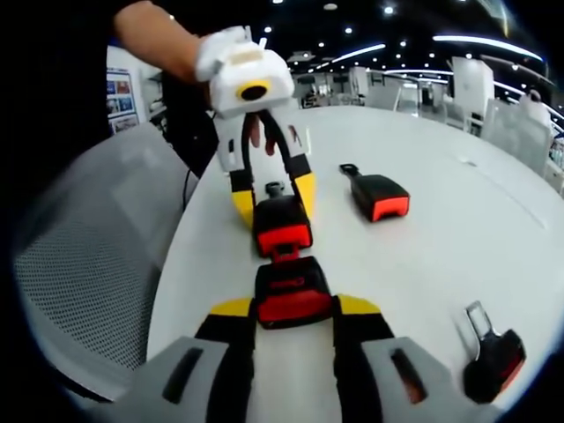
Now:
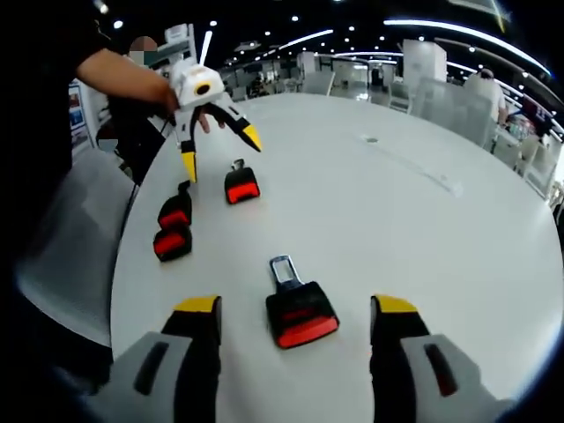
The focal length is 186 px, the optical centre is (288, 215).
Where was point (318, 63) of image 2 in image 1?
[370, 79]
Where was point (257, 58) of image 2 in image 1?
[310, 70]
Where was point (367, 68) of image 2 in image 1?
[416, 86]
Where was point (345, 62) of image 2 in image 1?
[396, 79]
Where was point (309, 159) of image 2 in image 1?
[430, 175]
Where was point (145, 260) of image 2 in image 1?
[222, 297]
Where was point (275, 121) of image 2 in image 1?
[360, 129]
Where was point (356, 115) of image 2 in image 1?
[438, 134]
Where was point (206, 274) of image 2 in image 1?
hidden
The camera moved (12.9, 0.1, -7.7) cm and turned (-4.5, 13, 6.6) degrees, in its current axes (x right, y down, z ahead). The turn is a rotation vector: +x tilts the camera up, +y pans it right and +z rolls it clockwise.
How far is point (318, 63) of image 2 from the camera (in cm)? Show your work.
Match in image 1: (370, 79)
Lens distortion: too large to triangulate
Depth by eye ≈ 439.8 cm
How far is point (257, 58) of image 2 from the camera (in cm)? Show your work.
Match in image 1: (310, 70)
Lens distortion: too large to triangulate
Depth by eye ≈ 438.0 cm
